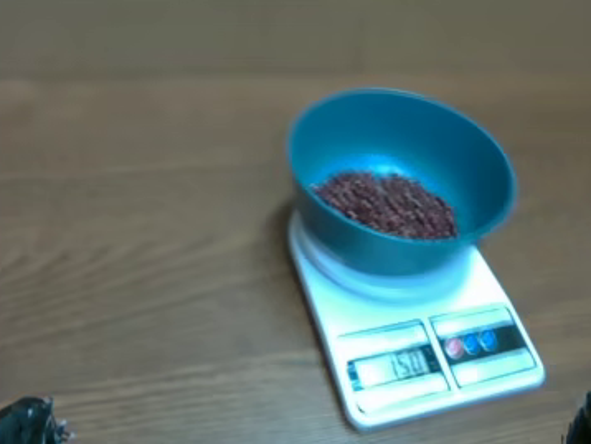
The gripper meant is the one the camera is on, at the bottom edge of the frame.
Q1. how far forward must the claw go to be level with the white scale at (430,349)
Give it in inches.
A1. 9.4 in more.

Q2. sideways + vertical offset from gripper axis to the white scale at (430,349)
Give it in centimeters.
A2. Move 7.8 cm right and 16.5 cm down.

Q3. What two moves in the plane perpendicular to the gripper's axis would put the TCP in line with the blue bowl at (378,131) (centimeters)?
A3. Go 5.0 cm right and 4.5 cm down.

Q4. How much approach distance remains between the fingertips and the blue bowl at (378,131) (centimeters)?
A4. 38.4 cm or so.

